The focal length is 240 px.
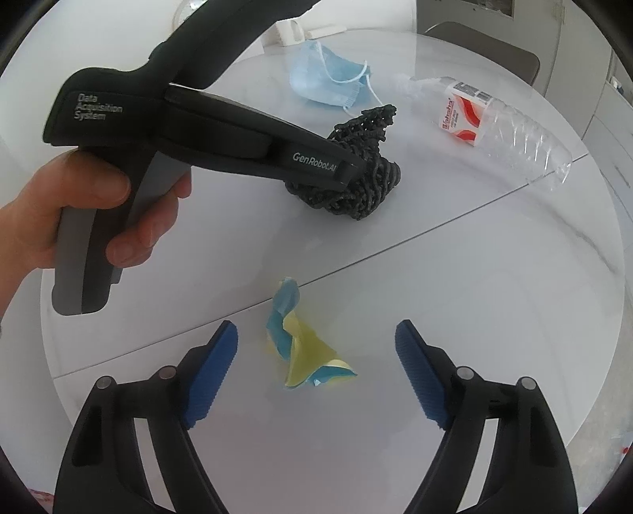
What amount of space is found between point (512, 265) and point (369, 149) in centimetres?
14.6

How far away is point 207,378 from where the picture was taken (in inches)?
3.06

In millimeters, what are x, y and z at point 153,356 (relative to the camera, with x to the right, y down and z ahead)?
(-135, 80, 157)

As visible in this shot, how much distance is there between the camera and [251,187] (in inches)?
8.64

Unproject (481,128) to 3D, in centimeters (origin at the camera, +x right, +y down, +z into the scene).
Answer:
(18.3, -14.7, 19.2)

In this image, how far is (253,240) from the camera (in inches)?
7.52

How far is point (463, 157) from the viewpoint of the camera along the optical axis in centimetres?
20.3

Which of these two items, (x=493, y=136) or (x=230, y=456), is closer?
(x=230, y=456)

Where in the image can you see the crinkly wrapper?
(305, 344)

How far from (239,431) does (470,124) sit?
35.4 cm

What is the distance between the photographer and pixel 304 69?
25.5cm

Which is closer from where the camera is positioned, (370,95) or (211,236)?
(211,236)

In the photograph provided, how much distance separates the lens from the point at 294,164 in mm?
90

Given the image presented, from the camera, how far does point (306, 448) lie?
0.388ft

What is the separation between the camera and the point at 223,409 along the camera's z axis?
0.442 ft

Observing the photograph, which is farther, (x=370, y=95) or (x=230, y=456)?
(x=370, y=95)

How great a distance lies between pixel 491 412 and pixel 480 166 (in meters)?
0.235

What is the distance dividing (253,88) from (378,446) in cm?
50.5
